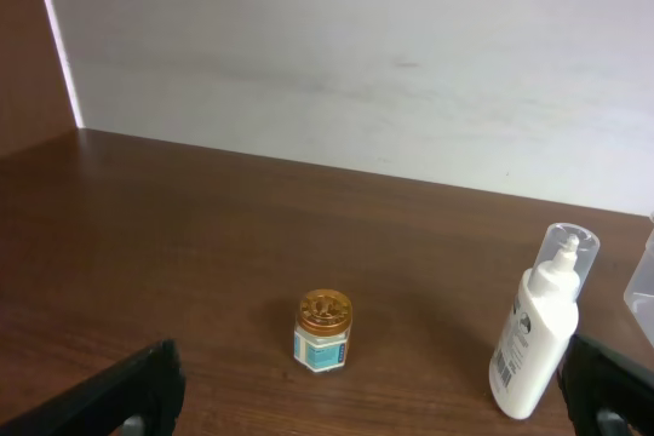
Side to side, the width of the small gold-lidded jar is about 3.7cm.
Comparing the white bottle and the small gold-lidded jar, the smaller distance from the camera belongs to the white bottle.
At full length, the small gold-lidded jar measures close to 6.0cm.
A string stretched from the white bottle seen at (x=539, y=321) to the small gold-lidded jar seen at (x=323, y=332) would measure 13.8cm.
